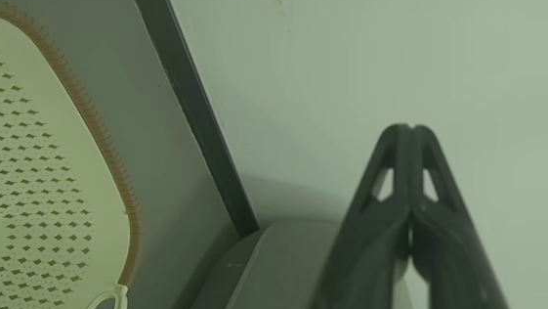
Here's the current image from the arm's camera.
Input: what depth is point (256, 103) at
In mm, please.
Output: 643
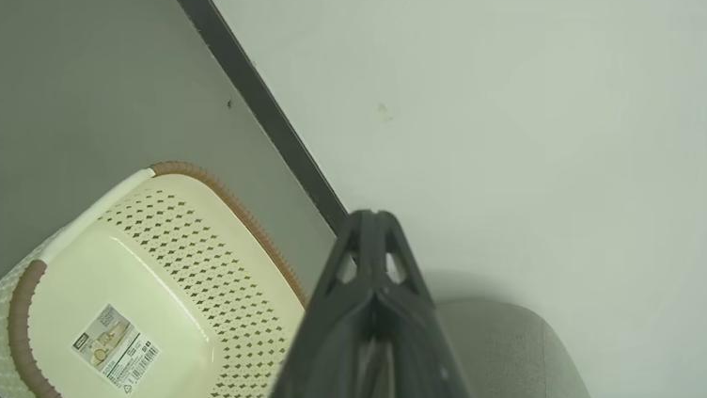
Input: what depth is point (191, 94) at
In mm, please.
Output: 656
